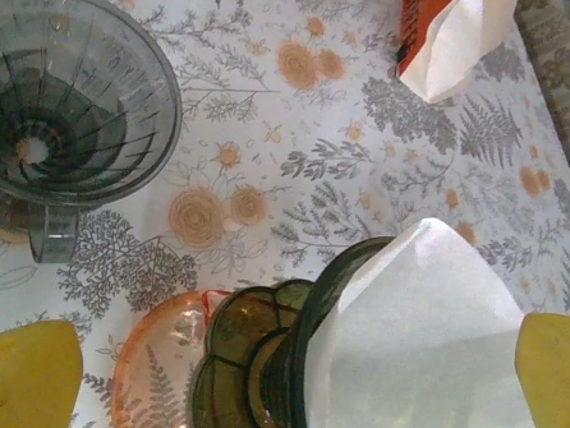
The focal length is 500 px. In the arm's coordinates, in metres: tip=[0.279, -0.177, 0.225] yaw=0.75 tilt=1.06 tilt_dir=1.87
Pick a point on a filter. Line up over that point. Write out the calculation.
Filter: pixel (424, 350)
Going straight down, the gripper lands at: (39, 377)
Error right in the image ≈ 0.112 m
Error up in the image ≈ 0.007 m
Image right, in the arm's axes = (cos(yaw), sin(yaw)) = (cos(0.75), sin(0.75)) = (0.732, 0.682)
Image up, in the arm's axes = (-sin(yaw), cos(yaw)) = (-0.682, 0.732)
Move = error right × image right + error up × image up = 0.112 × (0.732, 0.682) + 0.007 × (-0.682, 0.732) = (0.077, 0.082) m
New position = tip + move = (0.279, -0.177) + (0.077, 0.082) = (0.356, -0.095) m
Distance to move = √(0.077² + 0.082²) = 0.112 m
Lined up before the move (within 0.02 m)? 0.112 ≥ 0.02, so no
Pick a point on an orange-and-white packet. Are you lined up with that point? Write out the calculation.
Orange-and-white packet: pixel (456, 23)
Going straight down, the gripper lands at: (39, 377)
Error right in the image ≈ 0.291 m
Error up in the image ≈ 0.310 m
Image right, in the arm's axes = (cos(yaw), sin(yaw)) = (cos(0.75), sin(0.75)) = (0.732, 0.682)
Image up, in the arm's axes = (-sin(yaw), cos(yaw)) = (-0.682, 0.732)
Move = error right × image right + error up × image up = 0.291 × (0.732, 0.682) + 0.310 × (-0.682, 0.732) = (0.002, 0.425) m
New position = tip + move = (0.279, -0.177) + (0.002, 0.425) = (0.281, 0.248) m
Distance to move = √(0.002² + 0.425²) = 0.425 m
Lined up (within 0.02 m)? 0.425 ≥ 0.02, so no
